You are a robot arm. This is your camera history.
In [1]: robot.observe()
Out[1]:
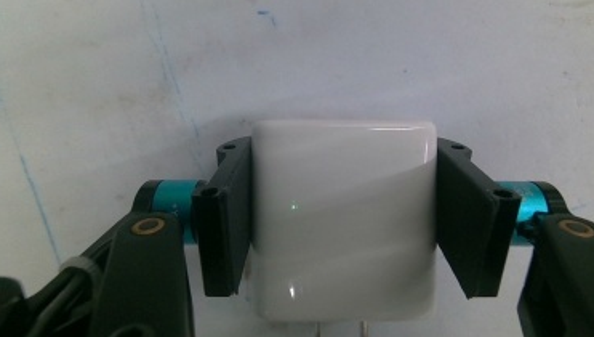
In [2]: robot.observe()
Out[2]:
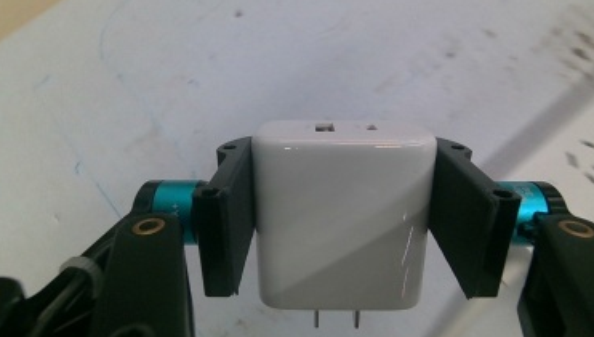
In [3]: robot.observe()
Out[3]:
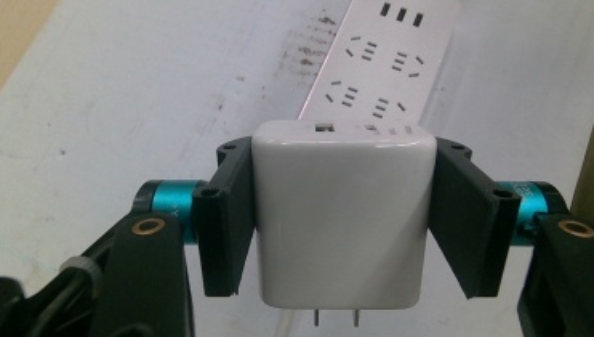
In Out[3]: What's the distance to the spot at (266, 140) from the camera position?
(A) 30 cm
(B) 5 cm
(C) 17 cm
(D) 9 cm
D

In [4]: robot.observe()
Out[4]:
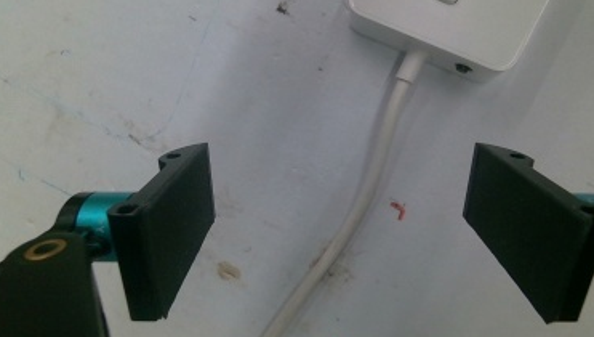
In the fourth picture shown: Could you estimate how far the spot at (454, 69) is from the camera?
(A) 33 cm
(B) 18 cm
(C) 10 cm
B

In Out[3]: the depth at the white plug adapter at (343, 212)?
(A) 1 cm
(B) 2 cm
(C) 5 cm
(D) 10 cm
D

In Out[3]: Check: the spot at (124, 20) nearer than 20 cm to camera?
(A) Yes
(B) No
B

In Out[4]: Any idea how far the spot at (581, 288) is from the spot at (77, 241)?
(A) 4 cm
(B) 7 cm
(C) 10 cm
C

